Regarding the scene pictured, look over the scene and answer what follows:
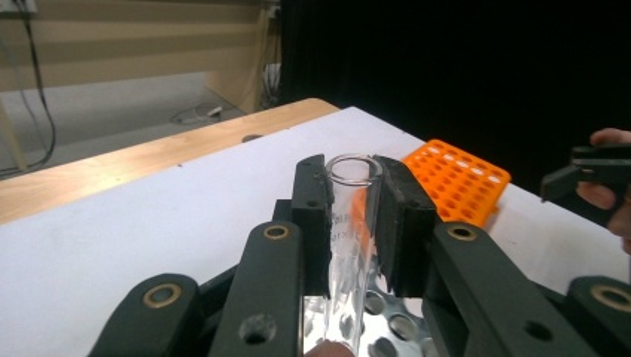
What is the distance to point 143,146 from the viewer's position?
1.536 feet

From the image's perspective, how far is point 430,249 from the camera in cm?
7.7

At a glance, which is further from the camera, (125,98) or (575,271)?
(125,98)

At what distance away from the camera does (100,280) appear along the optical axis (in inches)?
10.55

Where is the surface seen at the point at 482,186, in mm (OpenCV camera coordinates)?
(217, 12, 412)

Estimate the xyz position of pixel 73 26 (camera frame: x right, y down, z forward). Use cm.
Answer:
(-89.4, -56.5, 119.0)

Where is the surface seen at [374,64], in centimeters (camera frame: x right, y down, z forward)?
(24.8, -46.3, 131.7)

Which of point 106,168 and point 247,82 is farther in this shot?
point 247,82

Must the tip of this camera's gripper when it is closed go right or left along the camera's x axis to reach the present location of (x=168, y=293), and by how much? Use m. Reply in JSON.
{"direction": "left", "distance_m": 0.038}

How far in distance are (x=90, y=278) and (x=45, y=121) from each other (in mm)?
1397

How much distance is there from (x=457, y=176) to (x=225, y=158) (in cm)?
31.3

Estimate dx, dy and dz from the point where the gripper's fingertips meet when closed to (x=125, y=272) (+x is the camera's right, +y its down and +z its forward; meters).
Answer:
(-0.174, 0.076, 0.166)

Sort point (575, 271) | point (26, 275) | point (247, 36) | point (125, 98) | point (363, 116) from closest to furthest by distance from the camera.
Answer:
point (26, 275), point (575, 271), point (363, 116), point (247, 36), point (125, 98)

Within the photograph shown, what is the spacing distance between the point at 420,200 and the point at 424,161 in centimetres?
38.2

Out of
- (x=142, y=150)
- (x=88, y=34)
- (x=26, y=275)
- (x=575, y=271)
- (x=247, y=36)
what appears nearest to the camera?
(x=26, y=275)

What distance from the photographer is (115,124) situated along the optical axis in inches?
64.72

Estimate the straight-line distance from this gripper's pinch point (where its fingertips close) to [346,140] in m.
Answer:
0.45

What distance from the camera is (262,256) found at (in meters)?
0.07

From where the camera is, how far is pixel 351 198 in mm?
93

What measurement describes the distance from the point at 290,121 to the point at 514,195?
40.1 centimetres

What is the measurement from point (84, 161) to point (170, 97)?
68.39 inches

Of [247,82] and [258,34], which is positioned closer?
[258,34]

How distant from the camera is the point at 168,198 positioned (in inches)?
14.27

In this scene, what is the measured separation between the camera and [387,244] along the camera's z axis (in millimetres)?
87

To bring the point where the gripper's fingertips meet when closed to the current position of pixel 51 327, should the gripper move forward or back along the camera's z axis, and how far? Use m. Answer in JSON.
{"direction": "forward", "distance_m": 0.120}

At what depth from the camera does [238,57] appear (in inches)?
68.92

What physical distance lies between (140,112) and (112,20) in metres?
0.60
